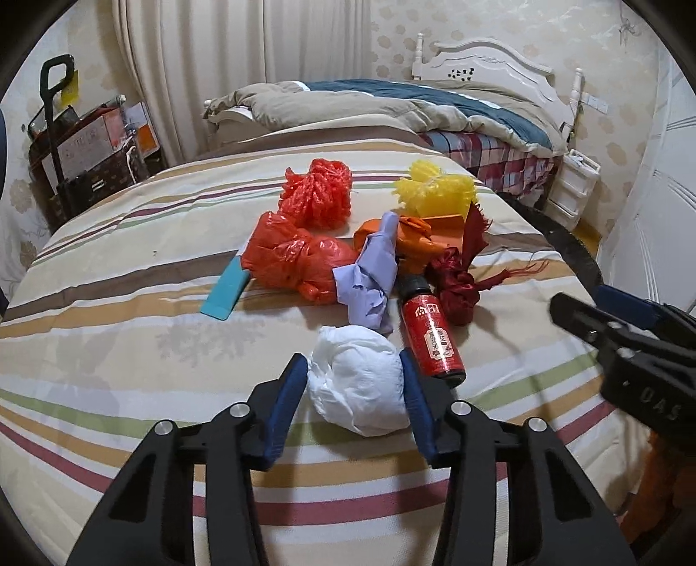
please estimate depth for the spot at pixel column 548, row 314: 163 mm.
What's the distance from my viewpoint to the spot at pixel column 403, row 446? 111 mm.
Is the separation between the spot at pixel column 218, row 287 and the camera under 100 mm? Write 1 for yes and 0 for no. 0
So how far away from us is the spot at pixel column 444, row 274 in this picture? 167 mm.
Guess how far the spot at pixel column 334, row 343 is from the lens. 114 mm.
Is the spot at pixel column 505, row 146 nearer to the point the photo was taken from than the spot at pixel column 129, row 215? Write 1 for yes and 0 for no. 0
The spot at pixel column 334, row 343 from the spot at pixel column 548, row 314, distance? 166 mm.
